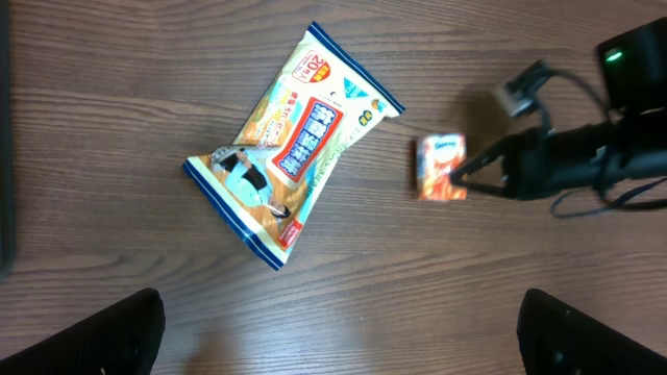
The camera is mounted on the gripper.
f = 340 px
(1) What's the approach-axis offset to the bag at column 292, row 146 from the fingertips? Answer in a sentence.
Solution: The approach depth from the fingertips to the bag at column 292, row 146 is about 262 mm.
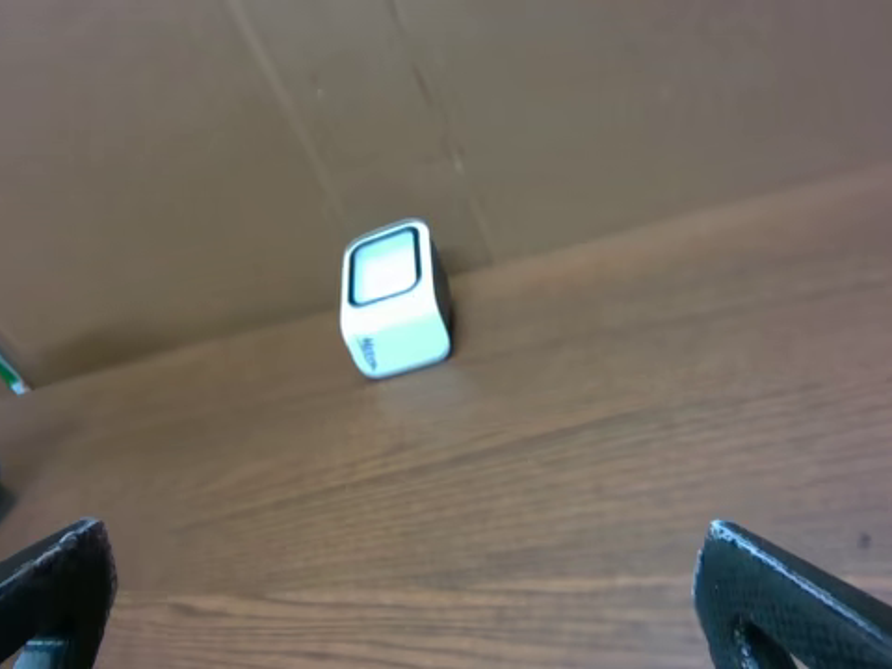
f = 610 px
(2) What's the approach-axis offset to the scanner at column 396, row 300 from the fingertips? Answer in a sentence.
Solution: The approach depth from the fingertips to the scanner at column 396, row 300 is about 410 mm.
